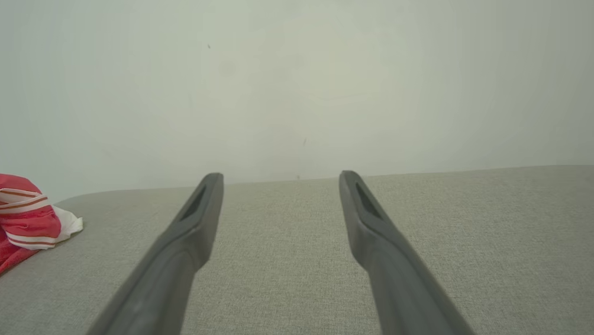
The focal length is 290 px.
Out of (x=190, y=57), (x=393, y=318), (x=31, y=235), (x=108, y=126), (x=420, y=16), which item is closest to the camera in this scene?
(x=393, y=318)

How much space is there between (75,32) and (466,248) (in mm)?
922

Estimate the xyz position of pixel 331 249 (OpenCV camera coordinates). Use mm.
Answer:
(36, 87, 319)

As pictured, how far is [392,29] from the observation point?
0.556 metres

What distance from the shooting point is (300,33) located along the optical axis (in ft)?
1.932

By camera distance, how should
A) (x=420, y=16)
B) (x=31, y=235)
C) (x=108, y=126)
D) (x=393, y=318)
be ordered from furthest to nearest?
(x=108, y=126)
(x=420, y=16)
(x=31, y=235)
(x=393, y=318)

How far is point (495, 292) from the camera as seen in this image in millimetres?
245

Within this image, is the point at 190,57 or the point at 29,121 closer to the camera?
the point at 190,57

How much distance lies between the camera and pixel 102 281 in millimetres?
322

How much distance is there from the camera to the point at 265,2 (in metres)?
0.575

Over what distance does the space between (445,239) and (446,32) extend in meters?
0.425

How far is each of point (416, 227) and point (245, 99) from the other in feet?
1.581

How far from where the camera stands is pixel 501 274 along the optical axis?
26.0 centimetres

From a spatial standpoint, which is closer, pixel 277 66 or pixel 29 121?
pixel 277 66

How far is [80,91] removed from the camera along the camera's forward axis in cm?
75.1

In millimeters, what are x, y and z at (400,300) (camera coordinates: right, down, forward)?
(22, 29, 65)

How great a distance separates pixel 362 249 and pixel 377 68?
22.63 inches

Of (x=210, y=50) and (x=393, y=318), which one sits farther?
(x=210, y=50)

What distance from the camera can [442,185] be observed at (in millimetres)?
420

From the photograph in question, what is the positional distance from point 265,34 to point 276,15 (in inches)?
1.76

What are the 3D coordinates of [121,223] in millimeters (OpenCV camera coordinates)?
(-266, 86, 436)

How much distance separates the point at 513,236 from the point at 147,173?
2.758ft

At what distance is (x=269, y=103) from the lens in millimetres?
668
